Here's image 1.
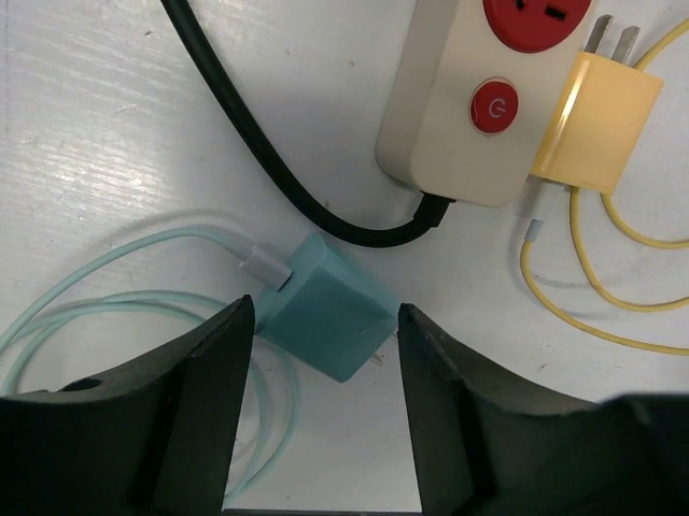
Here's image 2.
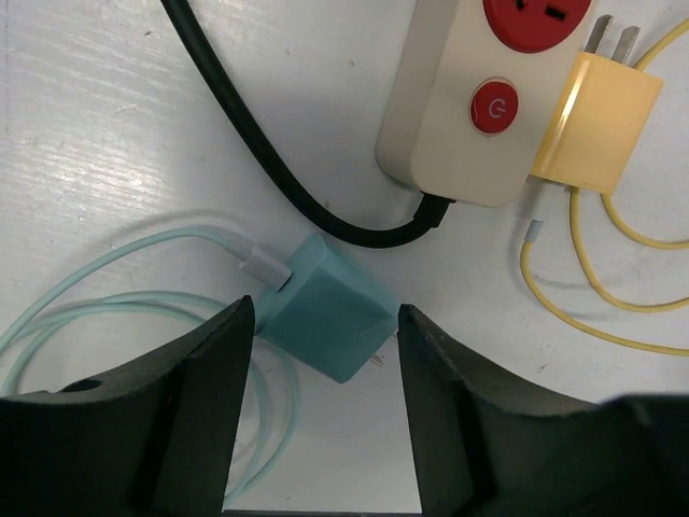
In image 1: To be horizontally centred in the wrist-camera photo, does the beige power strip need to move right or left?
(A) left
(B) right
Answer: A
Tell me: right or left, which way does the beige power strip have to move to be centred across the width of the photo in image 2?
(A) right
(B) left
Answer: B
